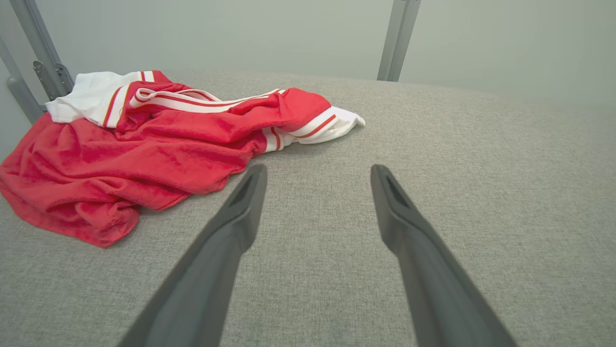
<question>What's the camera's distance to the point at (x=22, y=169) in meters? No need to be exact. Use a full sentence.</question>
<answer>The point at (x=22, y=169) has a depth from the camera of 0.21 m.</answer>
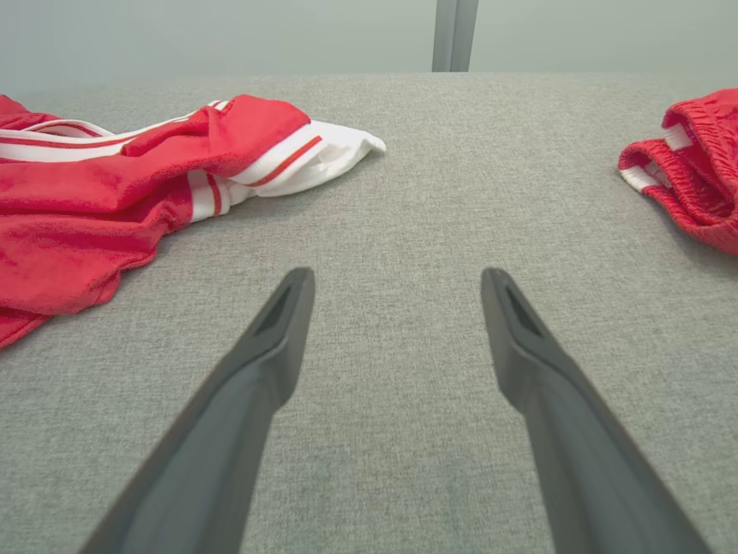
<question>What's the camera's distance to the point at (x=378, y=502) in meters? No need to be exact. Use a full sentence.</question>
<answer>The point at (x=378, y=502) has a depth from the camera of 0.14 m.</answer>
